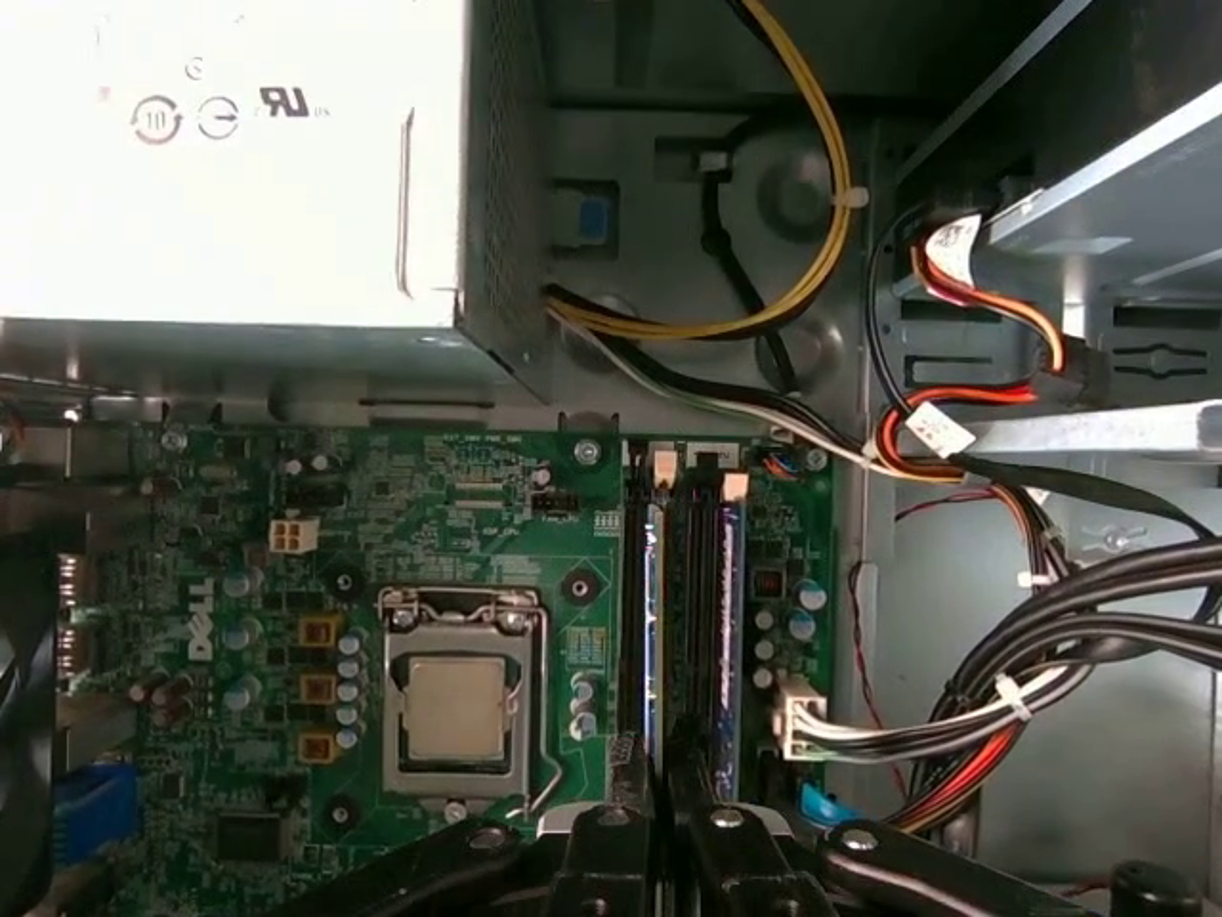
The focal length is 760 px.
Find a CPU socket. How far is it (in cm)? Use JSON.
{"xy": [464, 696], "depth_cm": 23.5}
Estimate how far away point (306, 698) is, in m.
0.232
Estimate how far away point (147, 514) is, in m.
0.239
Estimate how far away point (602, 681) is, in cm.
24.0
